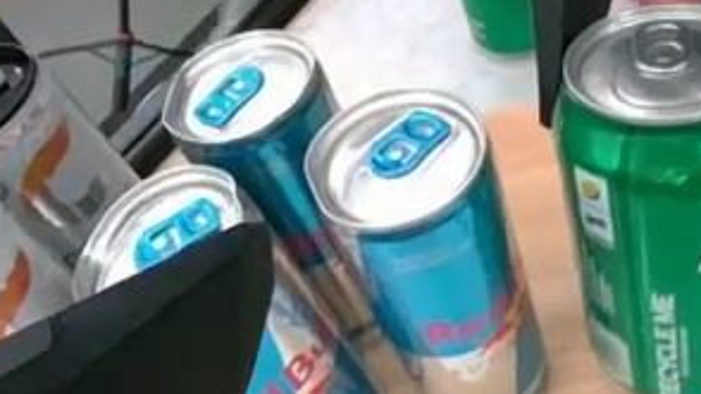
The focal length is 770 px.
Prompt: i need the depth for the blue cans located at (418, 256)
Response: 212mm

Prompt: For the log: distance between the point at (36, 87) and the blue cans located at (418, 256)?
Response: 134mm

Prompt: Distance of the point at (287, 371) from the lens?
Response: 243mm

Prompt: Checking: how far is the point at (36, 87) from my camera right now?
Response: 256mm

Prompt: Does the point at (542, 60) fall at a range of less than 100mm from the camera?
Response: No

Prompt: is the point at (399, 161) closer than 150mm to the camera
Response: No

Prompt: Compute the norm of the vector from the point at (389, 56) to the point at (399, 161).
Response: 324mm

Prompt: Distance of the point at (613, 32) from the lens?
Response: 204mm

